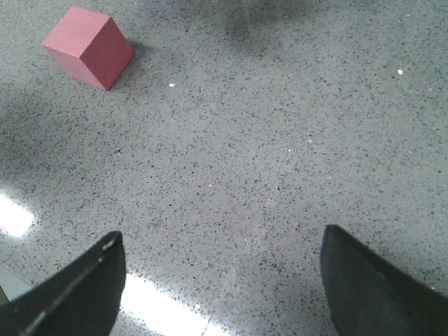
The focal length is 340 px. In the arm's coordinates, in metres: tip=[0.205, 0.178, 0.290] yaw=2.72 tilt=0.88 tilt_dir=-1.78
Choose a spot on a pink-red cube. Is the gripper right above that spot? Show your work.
Pink-red cube: pixel (86, 42)
Going straight down, the gripper lands at: (287, 305)
Offset right in the image ≈ -0.175 m
Offset up in the image ≈ 0.253 m
Image right, in the arm's axes = (cos(yaw), sin(yaw)) = (cos(2.72), sin(2.72)) = (-0.912, 0.409)
Image up, in the arm's axes = (-sin(yaw), cos(yaw)) = (-0.409, -0.912)
Move = offset right · image right + offset up · image up = -0.175 · (-0.912, 0.409) + 0.253 · (-0.409, -0.912) = (0.056, -0.302) m
Goal = tip + move = (0.205, 0.178) + (0.056, -0.302) = (0.261, -0.124) m
Distance to move = √(0.056² + (-0.302)²) = 0.307 m
Lined up (within 0.02 m)? 0.307 ≥ 0.02, so no
